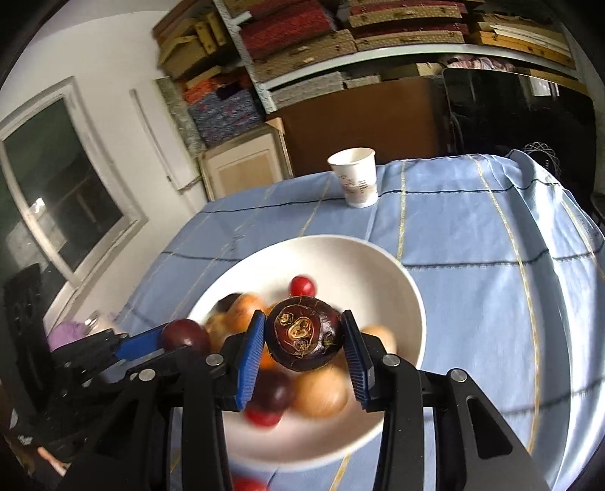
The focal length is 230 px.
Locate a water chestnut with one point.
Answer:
(304, 334)

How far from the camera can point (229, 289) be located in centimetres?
28.9

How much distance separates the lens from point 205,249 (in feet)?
1.473

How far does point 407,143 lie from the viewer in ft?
3.127

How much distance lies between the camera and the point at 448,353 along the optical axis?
161mm

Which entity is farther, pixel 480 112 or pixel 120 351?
pixel 480 112

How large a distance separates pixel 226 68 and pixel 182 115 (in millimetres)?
451

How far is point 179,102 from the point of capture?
1174 millimetres

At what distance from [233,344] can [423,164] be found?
44.3cm

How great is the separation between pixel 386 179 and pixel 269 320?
0.365m

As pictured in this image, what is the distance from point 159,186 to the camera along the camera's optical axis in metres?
1.207

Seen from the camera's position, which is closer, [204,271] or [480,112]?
[204,271]

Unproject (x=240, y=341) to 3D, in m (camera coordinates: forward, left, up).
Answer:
(0.093, 0.027, -0.036)

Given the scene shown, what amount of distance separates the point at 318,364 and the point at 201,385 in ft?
0.193

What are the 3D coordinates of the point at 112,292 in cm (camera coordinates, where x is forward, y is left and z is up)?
(93.8, 104.3, -19.0)

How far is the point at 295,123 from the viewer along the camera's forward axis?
1.089 m

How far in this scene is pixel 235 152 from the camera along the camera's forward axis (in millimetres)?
1258
